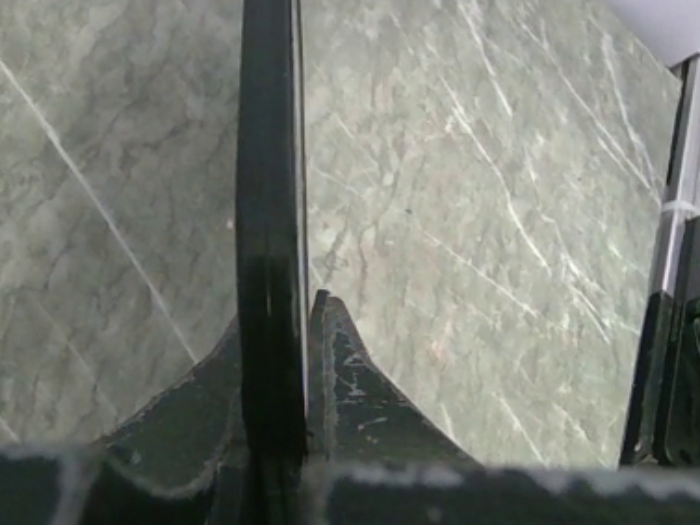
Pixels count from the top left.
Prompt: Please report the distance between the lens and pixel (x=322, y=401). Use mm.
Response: 92mm.

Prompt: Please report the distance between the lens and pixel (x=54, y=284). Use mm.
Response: 299mm.

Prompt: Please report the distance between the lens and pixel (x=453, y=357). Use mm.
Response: 403mm.

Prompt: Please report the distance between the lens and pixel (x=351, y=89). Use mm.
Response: 428mm.

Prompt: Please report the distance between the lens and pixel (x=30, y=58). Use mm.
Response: 324mm.

